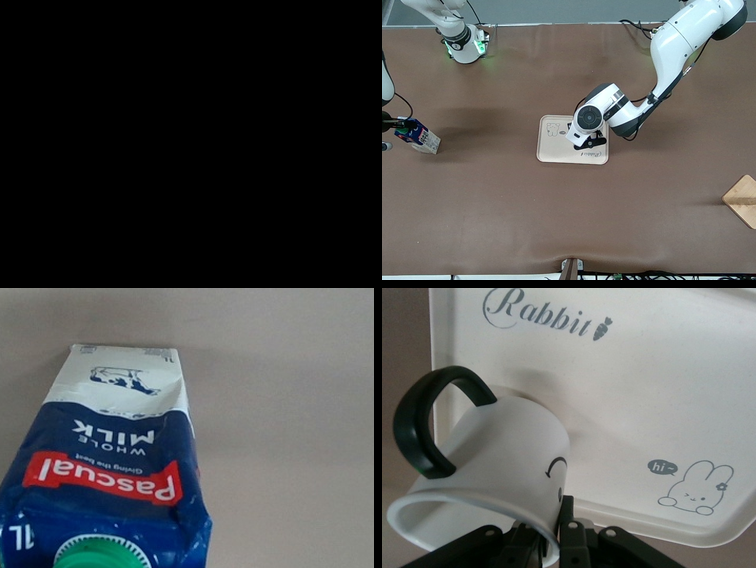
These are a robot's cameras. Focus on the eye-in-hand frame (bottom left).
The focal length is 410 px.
From the lens, the milk at (112, 476) is about 146 mm away.
From the lens, the spot at (305, 518) is about 372 mm away.
From the lens, the spot at (111, 550) is about 119 mm away.
From the lens, the spot at (238, 301) is about 289 mm away.
From the lens, the spot at (369, 548) is about 397 mm away.
